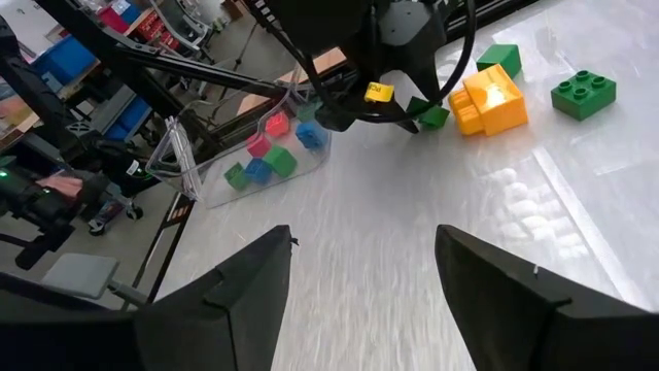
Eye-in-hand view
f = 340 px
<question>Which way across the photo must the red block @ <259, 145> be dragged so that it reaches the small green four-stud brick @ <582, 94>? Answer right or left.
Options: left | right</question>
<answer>right</answer>
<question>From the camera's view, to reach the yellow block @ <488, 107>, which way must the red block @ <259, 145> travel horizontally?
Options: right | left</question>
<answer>right</answer>
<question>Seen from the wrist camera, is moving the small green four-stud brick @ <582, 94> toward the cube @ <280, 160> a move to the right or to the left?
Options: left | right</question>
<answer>left</answer>
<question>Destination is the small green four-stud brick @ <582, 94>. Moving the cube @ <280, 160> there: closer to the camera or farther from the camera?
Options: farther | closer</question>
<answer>closer</answer>
